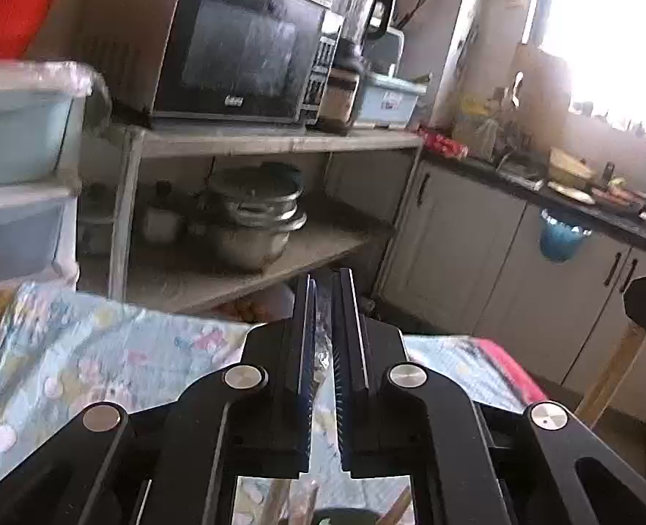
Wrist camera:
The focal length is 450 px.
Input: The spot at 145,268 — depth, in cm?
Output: 96.0 cm or so.
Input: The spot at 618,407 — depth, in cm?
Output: 139.5 cm or so.
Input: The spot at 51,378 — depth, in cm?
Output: 43.7 cm or so.
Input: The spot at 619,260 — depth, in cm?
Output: 128.5 cm or so.
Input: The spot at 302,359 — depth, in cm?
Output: 9.1 cm or so.
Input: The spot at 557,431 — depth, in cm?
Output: 6.6 cm or so.
